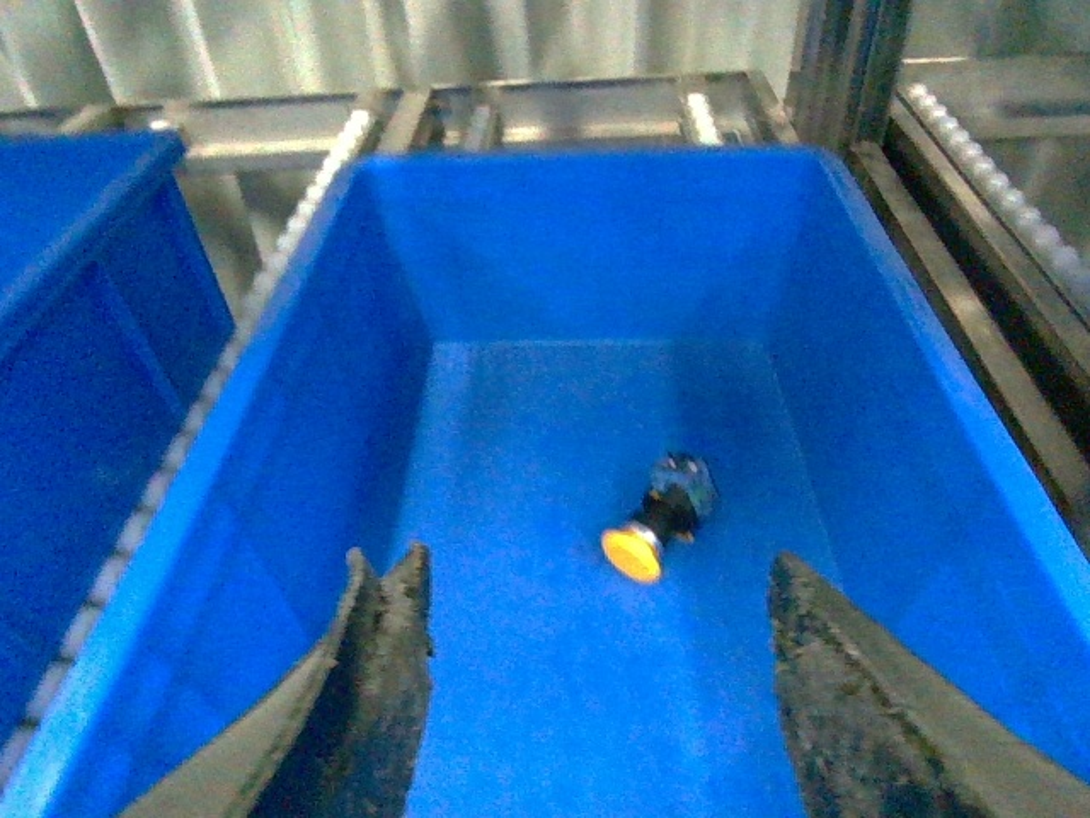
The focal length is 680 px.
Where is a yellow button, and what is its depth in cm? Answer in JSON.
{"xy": [631, 553], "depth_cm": 41.1}
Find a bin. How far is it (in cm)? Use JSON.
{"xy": [494, 333], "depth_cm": 58.9}
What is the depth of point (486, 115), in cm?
90.8
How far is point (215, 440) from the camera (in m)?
0.295
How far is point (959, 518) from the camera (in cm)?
28.8
